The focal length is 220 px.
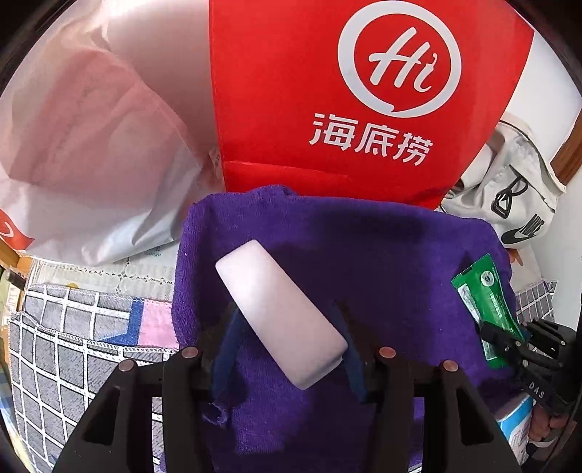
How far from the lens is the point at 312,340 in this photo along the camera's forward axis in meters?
0.094

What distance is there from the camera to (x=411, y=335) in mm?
160

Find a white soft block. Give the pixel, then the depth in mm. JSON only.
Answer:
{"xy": [278, 314], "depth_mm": 101}

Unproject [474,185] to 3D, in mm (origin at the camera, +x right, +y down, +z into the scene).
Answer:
(219, -79, 185)

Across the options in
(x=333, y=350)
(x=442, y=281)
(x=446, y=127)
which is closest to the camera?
(x=333, y=350)

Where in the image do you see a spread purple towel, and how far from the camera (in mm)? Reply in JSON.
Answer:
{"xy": [382, 262], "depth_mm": 188}

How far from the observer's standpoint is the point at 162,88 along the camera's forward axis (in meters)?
0.116

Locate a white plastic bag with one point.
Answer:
[90, 146]

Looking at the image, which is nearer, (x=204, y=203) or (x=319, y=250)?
(x=204, y=203)

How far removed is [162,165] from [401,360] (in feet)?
0.574

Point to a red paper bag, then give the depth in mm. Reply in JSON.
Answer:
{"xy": [364, 91], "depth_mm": 103}

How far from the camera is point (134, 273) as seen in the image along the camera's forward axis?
0.515ft

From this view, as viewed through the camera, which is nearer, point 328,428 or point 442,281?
point 328,428

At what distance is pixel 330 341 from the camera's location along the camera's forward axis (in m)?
0.092

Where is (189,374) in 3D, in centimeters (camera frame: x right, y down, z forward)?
(-3.3, 4.1, 6.2)

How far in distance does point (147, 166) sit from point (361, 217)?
0.167 m

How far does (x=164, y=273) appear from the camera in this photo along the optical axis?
0.163m

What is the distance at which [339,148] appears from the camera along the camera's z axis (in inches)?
5.71

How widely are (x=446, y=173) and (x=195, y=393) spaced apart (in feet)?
0.761

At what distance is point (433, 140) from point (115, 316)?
28.6 cm

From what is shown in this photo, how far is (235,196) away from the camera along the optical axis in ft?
0.524
